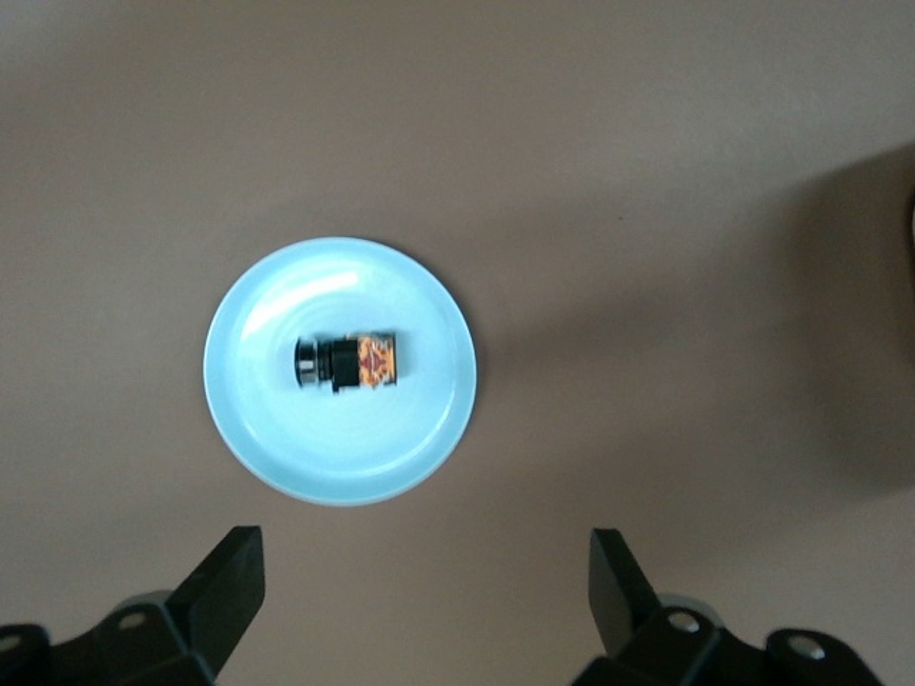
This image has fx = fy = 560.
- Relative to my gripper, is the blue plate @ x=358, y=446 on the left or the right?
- left
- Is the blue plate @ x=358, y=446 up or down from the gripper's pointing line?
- down
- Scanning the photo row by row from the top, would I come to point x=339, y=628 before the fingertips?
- no
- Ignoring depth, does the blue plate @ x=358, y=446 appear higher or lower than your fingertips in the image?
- higher
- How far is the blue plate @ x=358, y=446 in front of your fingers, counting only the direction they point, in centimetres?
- 23.5 centimetres
